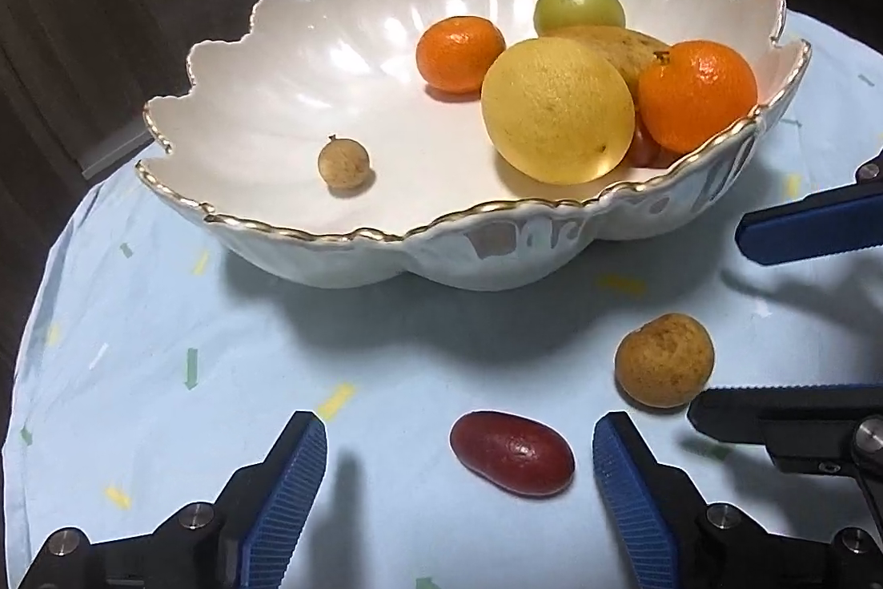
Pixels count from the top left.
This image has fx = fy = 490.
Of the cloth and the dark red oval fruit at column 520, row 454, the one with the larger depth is the cloth.
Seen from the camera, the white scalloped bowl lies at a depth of 26 cm.
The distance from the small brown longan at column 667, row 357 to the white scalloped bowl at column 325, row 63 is 25 cm.
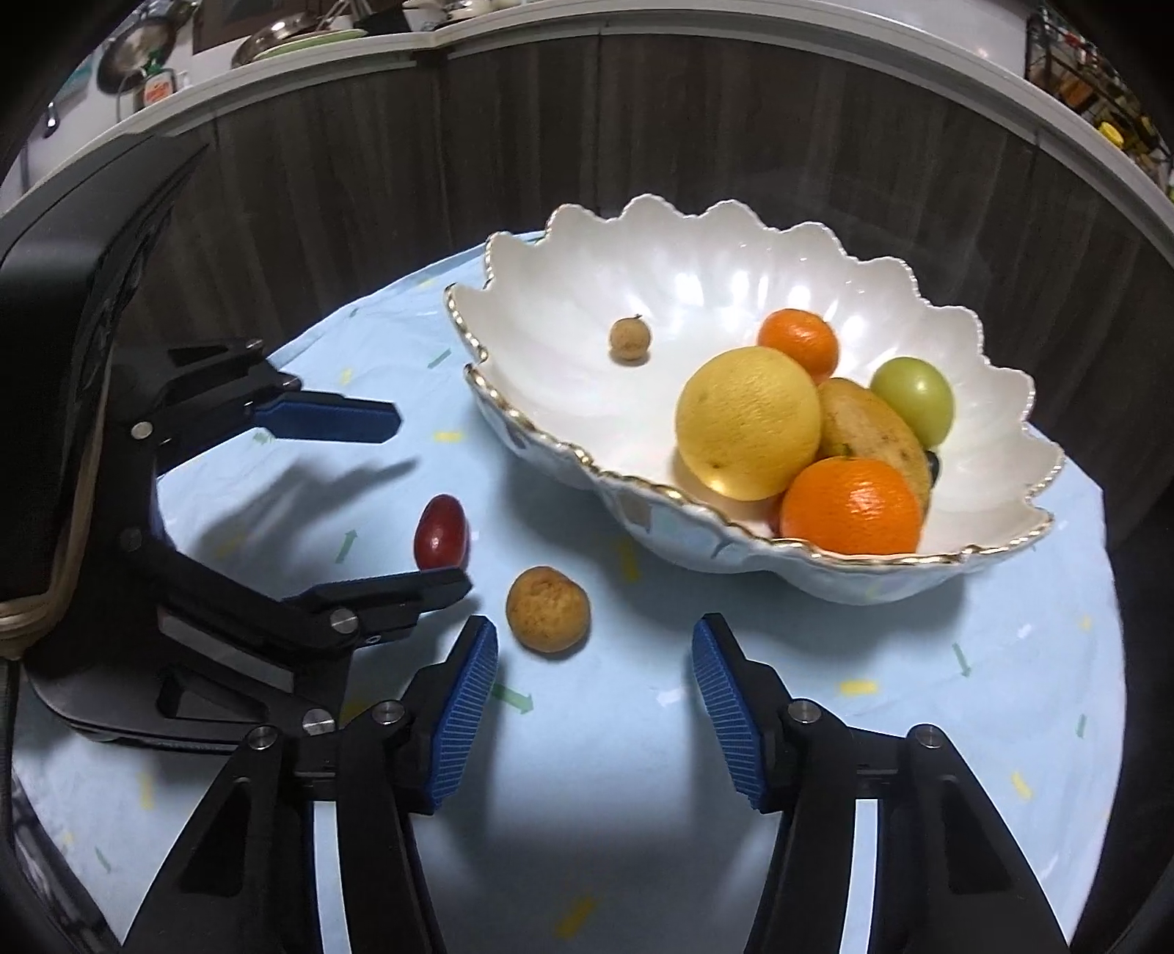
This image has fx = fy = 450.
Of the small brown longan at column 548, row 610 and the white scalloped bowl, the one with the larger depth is the white scalloped bowl.
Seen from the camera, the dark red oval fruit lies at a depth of 15 cm.
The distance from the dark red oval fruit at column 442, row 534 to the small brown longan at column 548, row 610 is 5 cm.
